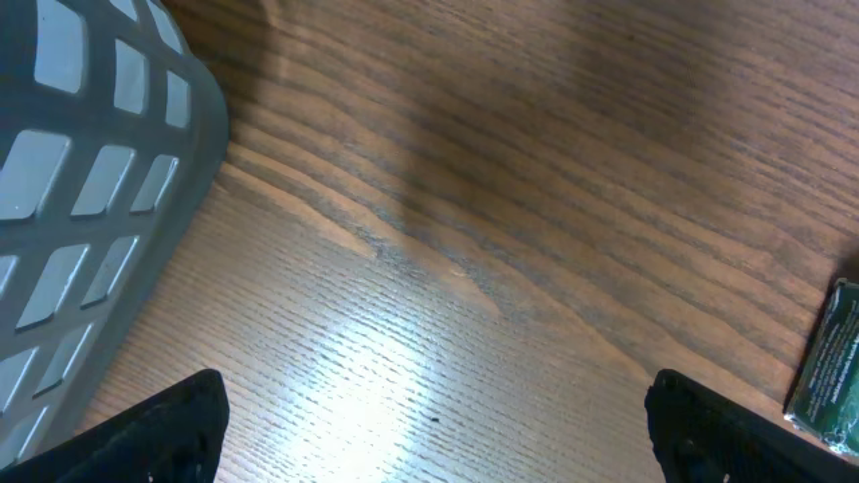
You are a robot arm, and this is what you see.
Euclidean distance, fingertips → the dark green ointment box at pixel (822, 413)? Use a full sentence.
The distance separating the dark green ointment box from the fingertips is 17.6 cm.
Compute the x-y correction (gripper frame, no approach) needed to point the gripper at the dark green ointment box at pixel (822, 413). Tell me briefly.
Shift 15.4 cm to the right and 6.4 cm down.
